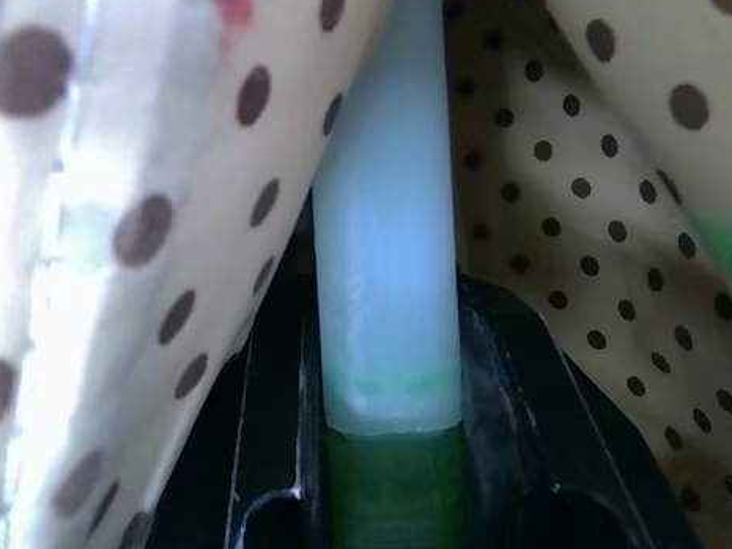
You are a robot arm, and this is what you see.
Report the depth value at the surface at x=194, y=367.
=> 2.3 inches
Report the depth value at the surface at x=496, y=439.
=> 2.6 inches
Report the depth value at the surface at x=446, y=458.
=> 2.8 inches
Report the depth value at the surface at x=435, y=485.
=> 2.8 inches
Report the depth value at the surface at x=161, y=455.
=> 2.3 inches
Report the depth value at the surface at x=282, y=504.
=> 2.2 inches
